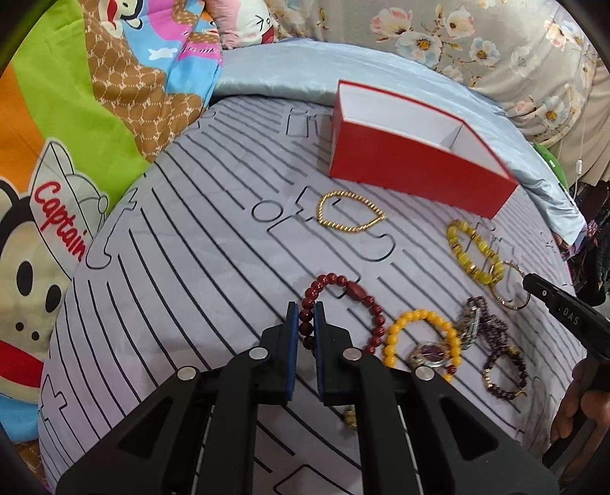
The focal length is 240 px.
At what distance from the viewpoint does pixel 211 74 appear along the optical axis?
1.037ft

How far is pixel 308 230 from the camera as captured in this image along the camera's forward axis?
0.609ft

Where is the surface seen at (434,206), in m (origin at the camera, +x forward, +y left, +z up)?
(0.226, -0.141, 0.044)

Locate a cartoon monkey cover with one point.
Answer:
(50, 190)

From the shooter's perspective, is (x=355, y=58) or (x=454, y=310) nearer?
(x=454, y=310)

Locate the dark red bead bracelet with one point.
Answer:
[354, 291]

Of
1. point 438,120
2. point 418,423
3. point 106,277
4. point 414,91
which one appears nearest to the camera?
point 418,423

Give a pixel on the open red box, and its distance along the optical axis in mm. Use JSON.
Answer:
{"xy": [415, 167], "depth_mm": 202}

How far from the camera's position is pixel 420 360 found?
12.6 centimetres

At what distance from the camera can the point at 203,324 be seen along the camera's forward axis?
13.3cm

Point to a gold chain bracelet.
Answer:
(351, 214)

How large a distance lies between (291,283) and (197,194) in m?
0.120

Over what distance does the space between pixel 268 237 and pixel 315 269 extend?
43mm

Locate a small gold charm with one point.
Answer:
(350, 417)

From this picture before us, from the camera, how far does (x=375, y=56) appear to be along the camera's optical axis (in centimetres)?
71.7

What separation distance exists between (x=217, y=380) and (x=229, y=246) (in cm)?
11.7

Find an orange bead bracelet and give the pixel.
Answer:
(419,338)

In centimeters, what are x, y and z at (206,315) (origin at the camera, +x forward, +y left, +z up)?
(13.6, 6.3, -4.4)

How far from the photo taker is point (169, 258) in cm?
15.4

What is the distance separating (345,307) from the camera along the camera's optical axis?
152 mm

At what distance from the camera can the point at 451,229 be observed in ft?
0.668

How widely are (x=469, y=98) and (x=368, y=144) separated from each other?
1.068m

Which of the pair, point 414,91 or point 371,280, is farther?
point 414,91
